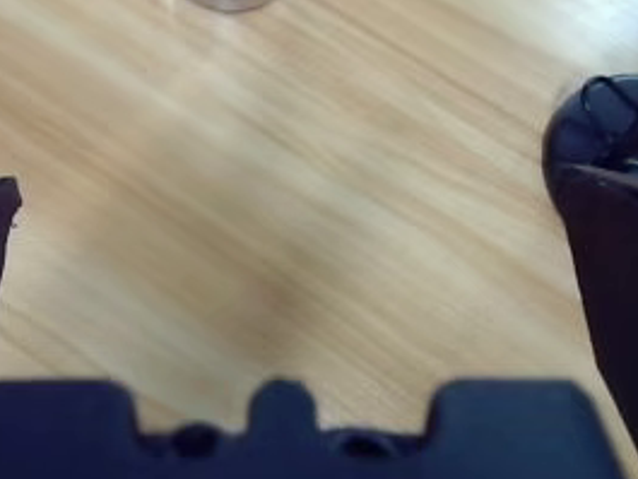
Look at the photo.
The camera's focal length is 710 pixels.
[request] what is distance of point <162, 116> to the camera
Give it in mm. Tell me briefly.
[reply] Around 353 millimetres.
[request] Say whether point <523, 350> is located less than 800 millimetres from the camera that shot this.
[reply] yes
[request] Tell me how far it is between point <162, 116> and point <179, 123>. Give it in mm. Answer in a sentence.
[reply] The distance is about 9 millimetres.
